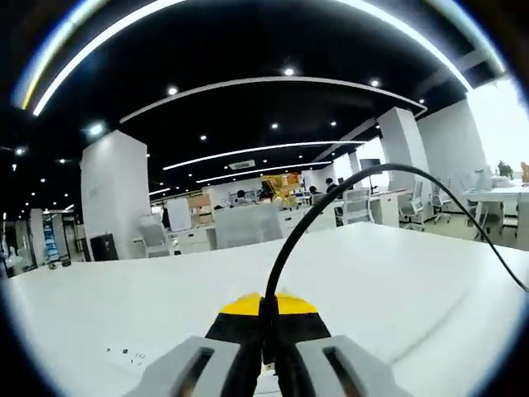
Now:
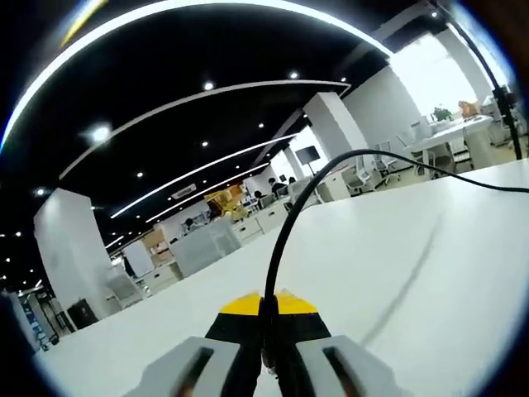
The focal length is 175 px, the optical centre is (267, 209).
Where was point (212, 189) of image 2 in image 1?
[269, 171]
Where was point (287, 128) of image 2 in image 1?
[357, 134]
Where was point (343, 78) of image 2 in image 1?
[421, 100]
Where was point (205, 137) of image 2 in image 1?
[275, 120]
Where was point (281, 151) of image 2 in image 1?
[346, 154]
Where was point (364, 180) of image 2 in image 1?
[416, 210]
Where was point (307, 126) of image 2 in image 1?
[377, 138]
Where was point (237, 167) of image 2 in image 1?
[300, 157]
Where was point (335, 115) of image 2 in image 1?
[406, 135]
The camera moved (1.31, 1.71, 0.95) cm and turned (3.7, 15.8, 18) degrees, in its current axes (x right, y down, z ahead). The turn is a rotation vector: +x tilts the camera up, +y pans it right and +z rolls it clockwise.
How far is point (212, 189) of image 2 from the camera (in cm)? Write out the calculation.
Match in image 1: (269, 171)
Lens distortion: small
With the camera's turn undone = (269, 171) rotated by (-3.7, -15.8, -18) degrees = (210, 190)
Disparity in x = 210 − 212 = -2 px, too small to triangulate
Estimated depth ≈ 516.4 cm
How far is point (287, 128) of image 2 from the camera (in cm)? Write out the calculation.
Match in image 1: (357, 134)
Lens distortion: too large to triangulate
Estimated depth ≈ 493.9 cm
